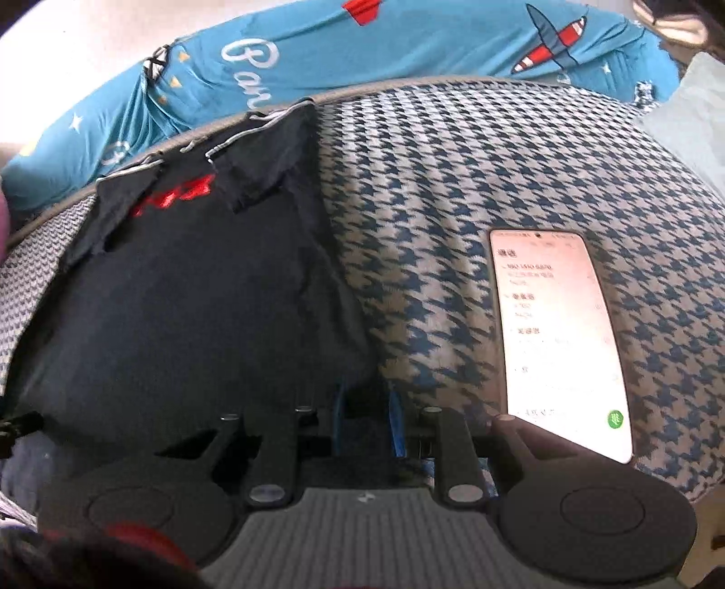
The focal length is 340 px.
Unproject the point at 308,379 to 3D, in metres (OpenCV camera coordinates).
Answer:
(-0.032, 0.036, 0.185)

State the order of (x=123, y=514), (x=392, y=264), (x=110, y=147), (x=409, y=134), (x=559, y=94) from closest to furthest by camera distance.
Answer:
(x=123, y=514)
(x=392, y=264)
(x=409, y=134)
(x=559, y=94)
(x=110, y=147)

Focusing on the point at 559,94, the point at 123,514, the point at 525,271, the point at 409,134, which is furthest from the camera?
the point at 559,94

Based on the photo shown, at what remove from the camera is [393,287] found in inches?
8.38

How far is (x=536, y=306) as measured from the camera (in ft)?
0.575

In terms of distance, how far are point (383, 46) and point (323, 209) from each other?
1.077 feet

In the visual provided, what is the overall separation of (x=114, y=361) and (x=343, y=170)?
10.35 inches

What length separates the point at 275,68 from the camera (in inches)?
15.04

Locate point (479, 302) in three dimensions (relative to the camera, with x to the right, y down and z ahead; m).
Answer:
(0.069, -0.007, 0.196)

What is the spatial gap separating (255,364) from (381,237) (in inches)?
4.92

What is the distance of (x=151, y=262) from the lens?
27.1cm

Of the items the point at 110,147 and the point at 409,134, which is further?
the point at 110,147

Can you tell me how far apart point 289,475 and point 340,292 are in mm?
156

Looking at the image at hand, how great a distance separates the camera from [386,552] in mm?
42

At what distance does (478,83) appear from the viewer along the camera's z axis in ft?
1.292

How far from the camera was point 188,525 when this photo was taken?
4.3 cm

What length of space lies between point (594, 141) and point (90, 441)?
559 mm

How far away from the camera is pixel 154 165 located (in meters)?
0.355

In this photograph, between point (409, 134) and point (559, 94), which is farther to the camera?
point (559, 94)

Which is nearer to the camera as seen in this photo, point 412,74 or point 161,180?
point 161,180

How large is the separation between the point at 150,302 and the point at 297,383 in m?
0.161

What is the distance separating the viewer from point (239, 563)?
0.037 m

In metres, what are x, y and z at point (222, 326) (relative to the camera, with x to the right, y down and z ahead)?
(-0.097, 0.008, 0.216)
